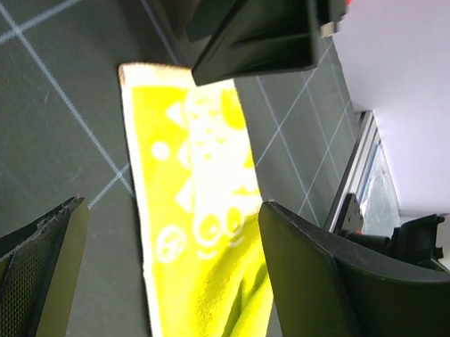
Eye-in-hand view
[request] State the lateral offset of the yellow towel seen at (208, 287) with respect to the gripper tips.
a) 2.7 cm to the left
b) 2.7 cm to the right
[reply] b
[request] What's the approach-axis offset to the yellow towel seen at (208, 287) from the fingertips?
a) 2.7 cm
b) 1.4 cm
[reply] a
